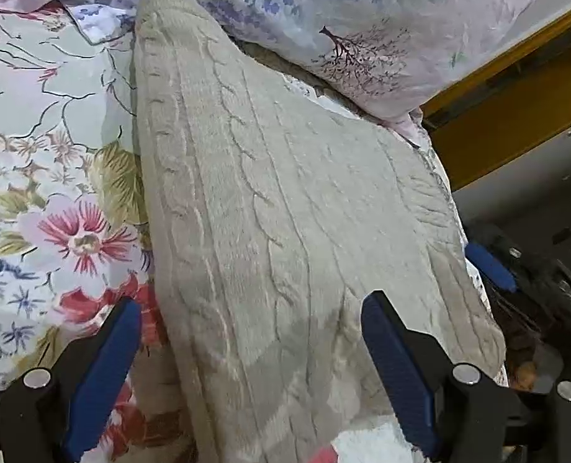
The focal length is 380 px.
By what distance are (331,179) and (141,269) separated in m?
0.104

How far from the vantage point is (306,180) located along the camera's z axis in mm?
174

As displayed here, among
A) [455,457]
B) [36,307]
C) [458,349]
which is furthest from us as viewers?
[458,349]

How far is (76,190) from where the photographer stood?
140 mm

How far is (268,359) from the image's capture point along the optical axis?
12.4 cm

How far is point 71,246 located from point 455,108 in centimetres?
179.6

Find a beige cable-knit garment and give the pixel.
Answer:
[286, 206]

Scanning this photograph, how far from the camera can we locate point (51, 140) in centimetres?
13.7

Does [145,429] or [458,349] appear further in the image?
[458,349]

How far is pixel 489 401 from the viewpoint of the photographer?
2.68 inches

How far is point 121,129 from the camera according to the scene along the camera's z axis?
0.169 metres

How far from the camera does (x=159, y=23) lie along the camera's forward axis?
0.168m

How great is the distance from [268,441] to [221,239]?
7.1cm

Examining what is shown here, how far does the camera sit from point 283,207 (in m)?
0.149

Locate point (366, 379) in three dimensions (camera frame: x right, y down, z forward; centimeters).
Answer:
(3.7, 6.7, 16.2)

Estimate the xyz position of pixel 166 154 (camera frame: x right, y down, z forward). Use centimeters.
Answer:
(-4.6, -3.0, 14.2)

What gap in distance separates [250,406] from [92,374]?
2.22 inches

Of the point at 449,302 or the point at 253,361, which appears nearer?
the point at 253,361
